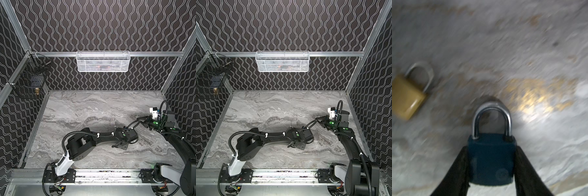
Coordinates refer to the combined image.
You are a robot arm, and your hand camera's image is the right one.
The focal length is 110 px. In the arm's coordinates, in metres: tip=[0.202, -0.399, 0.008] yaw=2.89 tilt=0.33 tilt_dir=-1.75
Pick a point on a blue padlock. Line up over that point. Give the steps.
Blue padlock: at (491, 163)
Spot straight below the gripper: (491, 155)
Gap right in the image ≈ 0.000 m
Gap up in the image ≈ 0.004 m
Image right, in the arm's axes = (cos(yaw), sin(yaw)) = (cos(2.89), sin(2.89)) = (-0.969, 0.249)
Image up, in the arm's axes = (-sin(yaw), cos(yaw)) = (-0.249, -0.969)
Move = gap right × image right + gap up × image up = 0.000 × (-0.969, 0.249) + 0.004 × (-0.249, -0.969) = (-0.001, -0.004) m
Goal = tip + move = (0.202, -0.399) + (-0.001, -0.004) = (0.201, -0.403) m
Length of the move = √((-0.001)² + (-0.004)²) = 0.004 m
Lined up to begin with (within 0.02 m)? 0.004 < 0.02, so yes
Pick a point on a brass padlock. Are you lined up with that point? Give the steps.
Brass padlock: at (404, 96)
Spot straight below the gripper: (491, 155)
Gap right in the image ≈ -0.061 m
Gap up in the image ≈ 0.049 m
Image right, in the arm's axes = (cos(yaw), sin(yaw)) = (cos(2.89), sin(2.89)) = (-0.969, 0.249)
Image up, in the arm's axes = (-sin(yaw), cos(yaw)) = (-0.249, -0.969)
Move = gap right × image right + gap up × image up = -0.061 × (-0.969, 0.249) + 0.049 × (-0.249, -0.969) = (0.047, -0.063) m
Goal = tip + move = (0.202, -0.399) + (0.047, -0.063) = (0.249, -0.462) m
Length of the move = √(0.047² + (-0.063)²) = 0.079 m
Lined up (within 0.02 m)? 0.079 ≥ 0.02, so no
